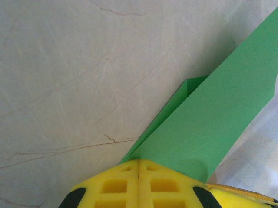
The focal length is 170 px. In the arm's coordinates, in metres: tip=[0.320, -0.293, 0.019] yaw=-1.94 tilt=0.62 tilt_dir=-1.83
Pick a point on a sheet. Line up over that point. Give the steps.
Sheet: at (208, 125)
Going straight down, the gripper lands at: (136, 167)
Offset right in the picture ≈ 0.043 m
Offset up in the picture ≈ 0.018 m
Picture right, in the arm's axes = (cos(yaw), sin(yaw)) = (cos(-1.94), sin(-1.94)) = (-0.361, -0.933)
Picture up, in the arm's axes = (-sin(yaw), cos(yaw)) = (0.933, -0.361)
Move = offset right * picture right + offset up * picture up = 0.043 * (-0.361, -0.933) + 0.018 * (0.933, -0.361) = (0.001, -0.047) m
Target = tip + move = (0.320, -0.293) + (0.001, -0.047) = (0.321, -0.340) m
Distance to move = sqrt(0.001^2 + (-0.047)^2) = 0.047 m
Lined up before the move (within 0.02 m)? 0.047 >= 0.02, so no
